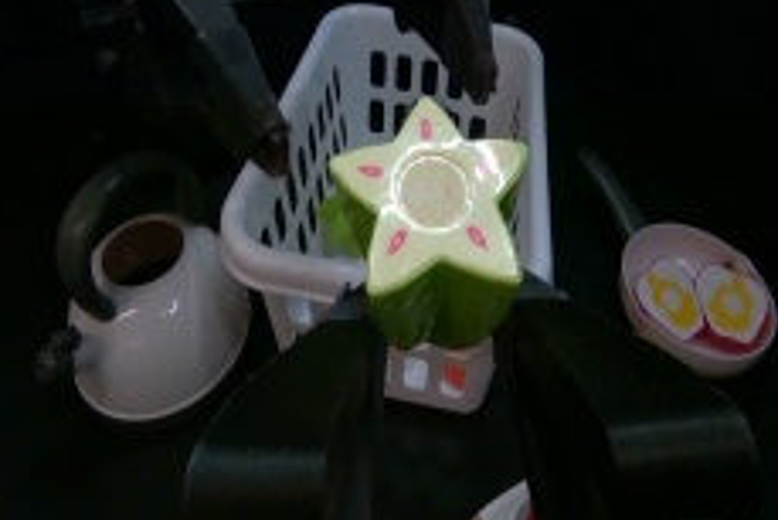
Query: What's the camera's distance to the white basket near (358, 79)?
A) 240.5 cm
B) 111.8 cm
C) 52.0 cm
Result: C) 52.0 cm
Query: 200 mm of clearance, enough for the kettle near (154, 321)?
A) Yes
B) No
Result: A) Yes
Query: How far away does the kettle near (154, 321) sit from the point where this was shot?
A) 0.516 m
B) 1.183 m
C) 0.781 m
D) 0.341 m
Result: D) 0.341 m
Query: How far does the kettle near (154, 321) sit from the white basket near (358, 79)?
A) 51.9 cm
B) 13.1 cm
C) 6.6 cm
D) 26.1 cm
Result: D) 26.1 cm
